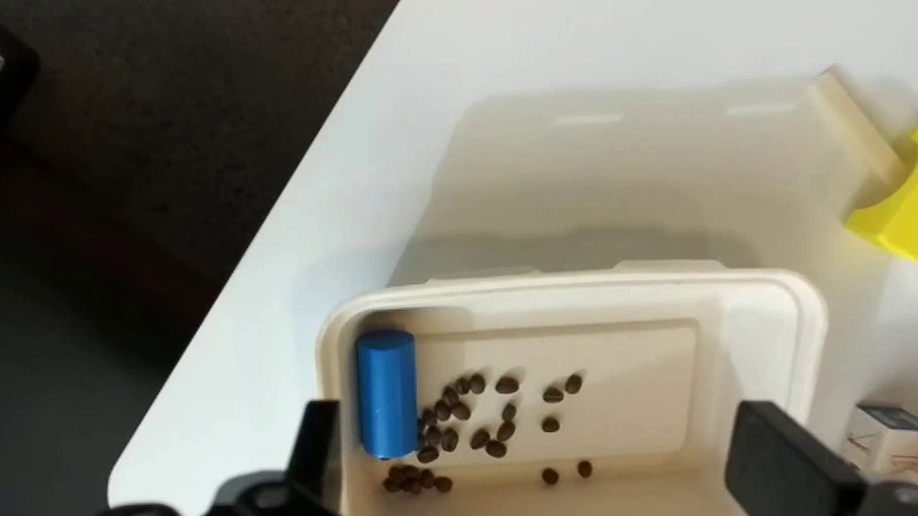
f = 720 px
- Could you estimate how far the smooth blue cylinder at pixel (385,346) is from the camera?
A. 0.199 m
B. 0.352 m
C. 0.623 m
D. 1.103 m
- B.
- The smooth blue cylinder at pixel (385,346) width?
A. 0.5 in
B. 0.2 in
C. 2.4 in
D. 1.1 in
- D.
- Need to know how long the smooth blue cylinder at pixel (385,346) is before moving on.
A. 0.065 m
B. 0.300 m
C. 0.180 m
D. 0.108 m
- A.
